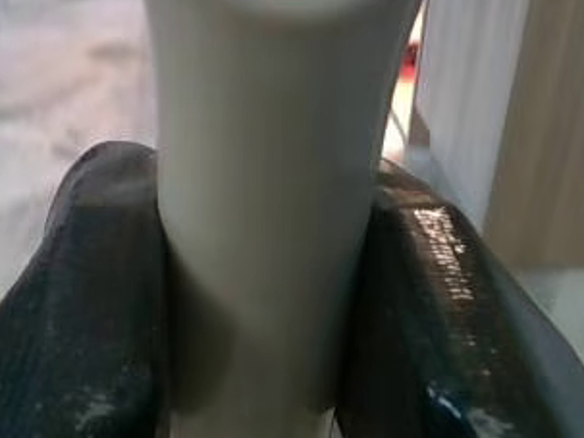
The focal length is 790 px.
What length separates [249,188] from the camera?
2.61 inches

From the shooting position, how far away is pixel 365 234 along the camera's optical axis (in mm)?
78

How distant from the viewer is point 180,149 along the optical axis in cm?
6.7

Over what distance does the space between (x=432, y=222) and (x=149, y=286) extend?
0.096 ft

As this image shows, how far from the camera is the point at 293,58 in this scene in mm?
60

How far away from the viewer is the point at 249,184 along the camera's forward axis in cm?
6.6

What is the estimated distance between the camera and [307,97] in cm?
6.2

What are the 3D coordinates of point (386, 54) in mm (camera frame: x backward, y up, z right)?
(-66, 14, 8)

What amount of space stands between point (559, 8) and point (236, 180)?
114.5 cm

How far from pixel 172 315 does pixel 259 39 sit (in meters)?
0.031

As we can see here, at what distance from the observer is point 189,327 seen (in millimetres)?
77

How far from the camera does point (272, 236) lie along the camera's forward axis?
0.069 metres

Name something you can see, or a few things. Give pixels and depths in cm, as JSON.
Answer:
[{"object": "broom", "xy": [268, 151], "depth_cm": 6.4}]

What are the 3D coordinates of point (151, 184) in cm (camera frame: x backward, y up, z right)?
(-7.7, 0.3, -1.4)
